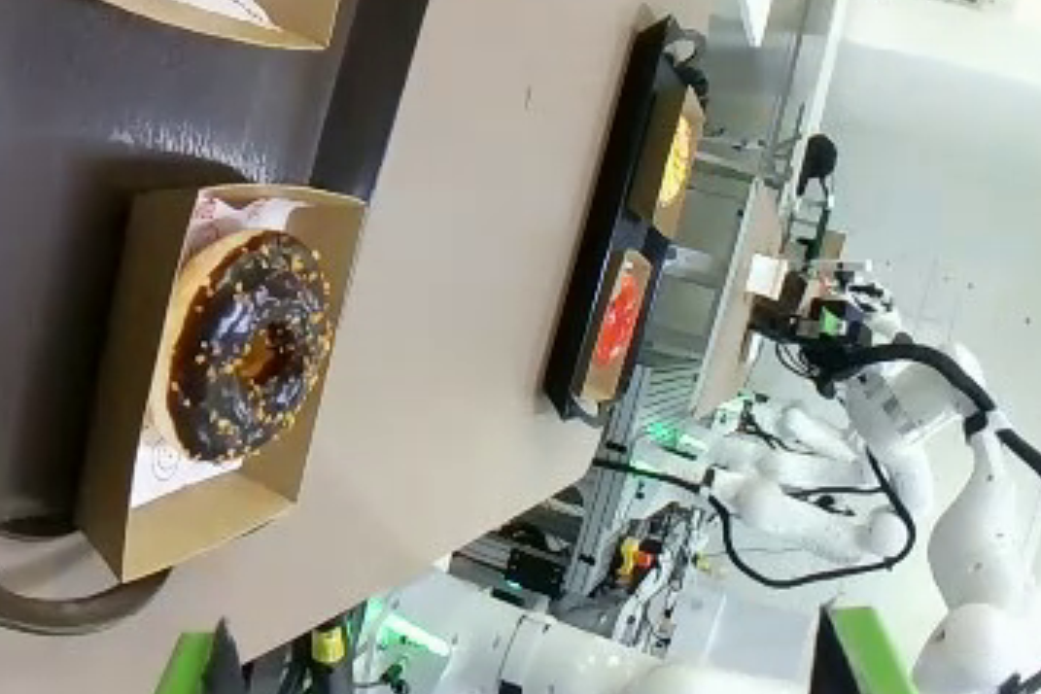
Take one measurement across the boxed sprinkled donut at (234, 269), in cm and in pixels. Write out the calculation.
Actual size ≈ 14.6 cm
Edges: (178, 561), (253, 187)
Size in the image = √((253 − 178)² + (561 − 187)²) = 381 px
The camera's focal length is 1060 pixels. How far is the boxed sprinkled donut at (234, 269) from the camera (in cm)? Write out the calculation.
Distance from the camera = focal length × actual size / size in the image = 1060 × 14.6 / 381 = 40.6 cm
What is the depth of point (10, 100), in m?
0.287
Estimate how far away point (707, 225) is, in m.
3.311
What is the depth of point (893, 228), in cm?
460.8
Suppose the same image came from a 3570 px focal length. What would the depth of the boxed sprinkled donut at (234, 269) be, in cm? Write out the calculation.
Distance from the camera = focal length × actual size / size in the image = 3570 × 14.6 / 381 = 136.8 cm
